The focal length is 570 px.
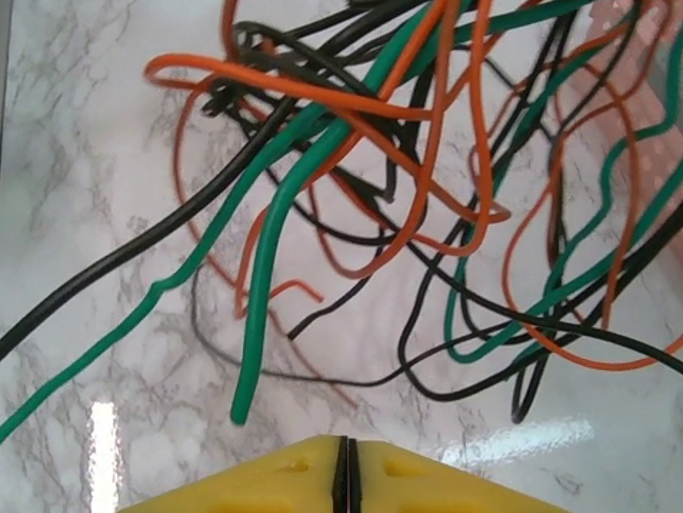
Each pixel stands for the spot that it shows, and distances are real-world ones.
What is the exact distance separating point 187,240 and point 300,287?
71 millimetres

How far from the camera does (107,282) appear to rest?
1.018 feet

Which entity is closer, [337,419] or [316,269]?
[337,419]

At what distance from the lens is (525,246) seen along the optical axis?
31.8 cm

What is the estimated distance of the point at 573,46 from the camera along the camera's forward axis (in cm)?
38.0

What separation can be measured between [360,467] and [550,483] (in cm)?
22.4

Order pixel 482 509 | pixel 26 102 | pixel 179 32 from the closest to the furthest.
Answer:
1. pixel 482 509
2. pixel 26 102
3. pixel 179 32

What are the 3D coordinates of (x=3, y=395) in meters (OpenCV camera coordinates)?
(-0.170, 0.070, 0.284)

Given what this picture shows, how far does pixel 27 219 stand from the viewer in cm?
32.8

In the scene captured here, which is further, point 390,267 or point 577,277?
point 390,267

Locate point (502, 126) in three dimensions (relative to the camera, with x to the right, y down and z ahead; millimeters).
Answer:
(101, -82, 353)

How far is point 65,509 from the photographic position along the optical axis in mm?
261

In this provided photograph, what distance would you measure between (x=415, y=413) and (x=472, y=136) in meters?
0.175

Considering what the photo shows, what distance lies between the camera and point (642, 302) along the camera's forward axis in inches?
11.91

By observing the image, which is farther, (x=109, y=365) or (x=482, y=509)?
(x=109, y=365)

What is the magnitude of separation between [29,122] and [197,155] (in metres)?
0.115

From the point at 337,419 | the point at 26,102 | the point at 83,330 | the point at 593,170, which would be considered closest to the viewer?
the point at 337,419

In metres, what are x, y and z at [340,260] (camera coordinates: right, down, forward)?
(0.000, 0.002, 0.315)

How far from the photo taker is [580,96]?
1.176ft

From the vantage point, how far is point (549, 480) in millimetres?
265

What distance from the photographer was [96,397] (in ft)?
0.928

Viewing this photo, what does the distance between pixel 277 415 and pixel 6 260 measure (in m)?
0.179

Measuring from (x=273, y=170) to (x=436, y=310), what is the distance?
0.128m
